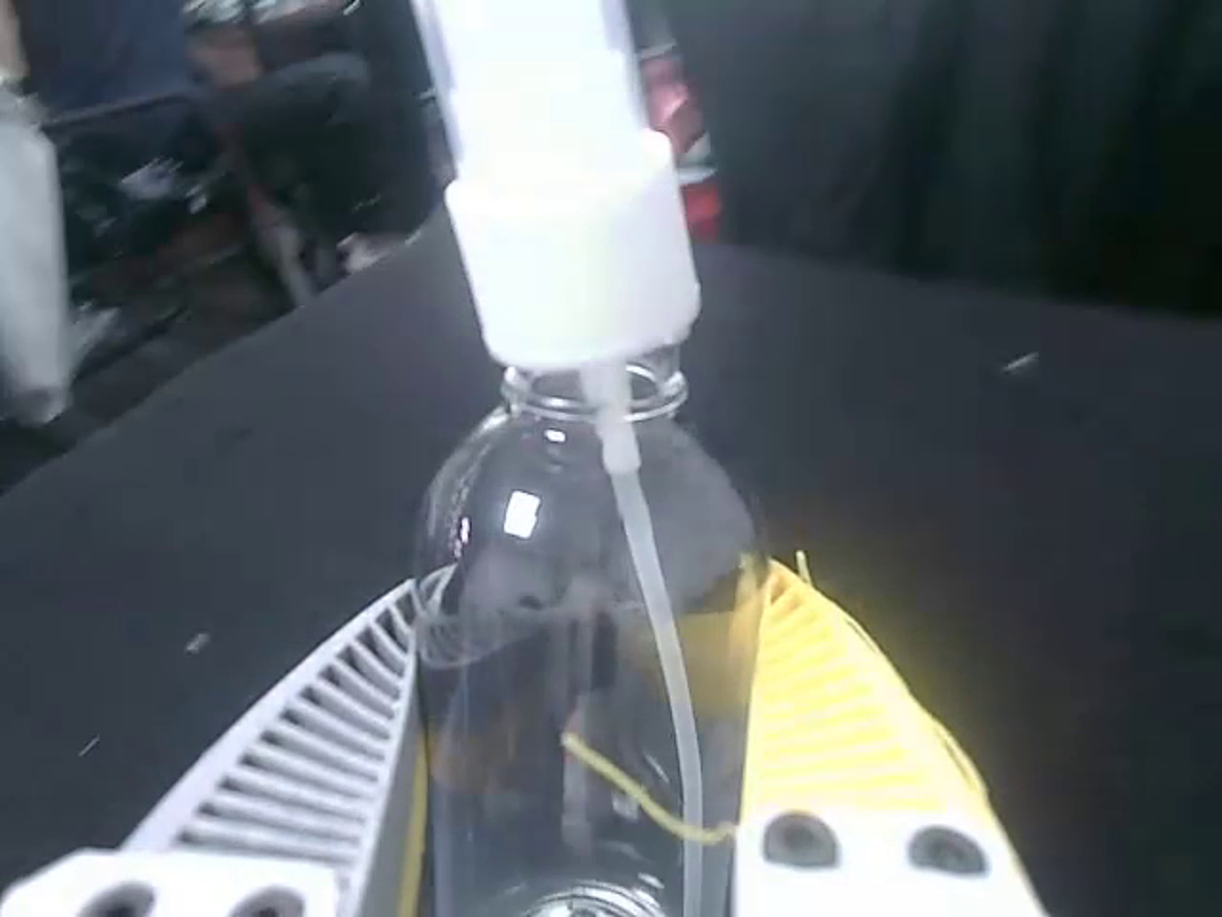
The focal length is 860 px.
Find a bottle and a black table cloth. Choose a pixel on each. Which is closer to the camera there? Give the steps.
Bottle: pixel (537, 640), depth: about 9.6 cm
Black table cloth: pixel (990, 469), depth: about 32.5 cm
Compare the depths: 9.6 < 32.5
Closer to the camera: bottle
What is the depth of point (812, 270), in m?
0.470
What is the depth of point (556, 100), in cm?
7.7
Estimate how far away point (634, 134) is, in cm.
8.1
